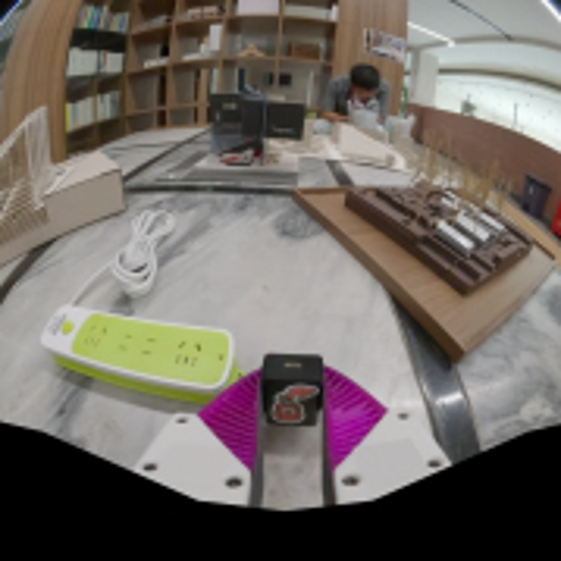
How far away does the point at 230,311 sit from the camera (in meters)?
0.284

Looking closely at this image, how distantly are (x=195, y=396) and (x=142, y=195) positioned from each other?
0.495 m

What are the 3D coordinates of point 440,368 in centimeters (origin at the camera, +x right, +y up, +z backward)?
(15.9, -9.1, -23.2)

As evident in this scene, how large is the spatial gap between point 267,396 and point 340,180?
0.646 meters

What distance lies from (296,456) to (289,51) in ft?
10.973

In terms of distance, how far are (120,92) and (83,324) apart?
306.3 cm

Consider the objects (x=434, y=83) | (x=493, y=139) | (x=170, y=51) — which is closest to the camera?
(x=170, y=51)

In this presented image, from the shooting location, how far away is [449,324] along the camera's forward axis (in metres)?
0.273

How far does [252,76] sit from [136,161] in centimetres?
539.5

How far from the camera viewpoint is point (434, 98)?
16.248ft

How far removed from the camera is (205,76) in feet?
8.324

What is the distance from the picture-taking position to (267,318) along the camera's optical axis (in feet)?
0.922

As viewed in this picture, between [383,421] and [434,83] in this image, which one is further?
[434,83]

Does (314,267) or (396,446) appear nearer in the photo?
(396,446)

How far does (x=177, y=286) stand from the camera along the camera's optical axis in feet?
1.015

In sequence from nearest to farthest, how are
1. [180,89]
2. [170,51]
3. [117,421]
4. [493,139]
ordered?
[117,421]
[170,51]
[180,89]
[493,139]

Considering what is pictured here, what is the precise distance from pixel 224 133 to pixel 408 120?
4.008ft

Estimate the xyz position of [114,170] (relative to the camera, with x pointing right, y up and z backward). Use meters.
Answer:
(-0.305, 0.194, -0.403)

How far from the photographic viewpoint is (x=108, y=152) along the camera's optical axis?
986mm

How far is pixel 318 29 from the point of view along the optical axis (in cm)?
196.7

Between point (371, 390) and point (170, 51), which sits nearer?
point (371, 390)

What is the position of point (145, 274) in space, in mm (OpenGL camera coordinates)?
(-154, 5, -288)

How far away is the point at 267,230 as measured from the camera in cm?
42.9
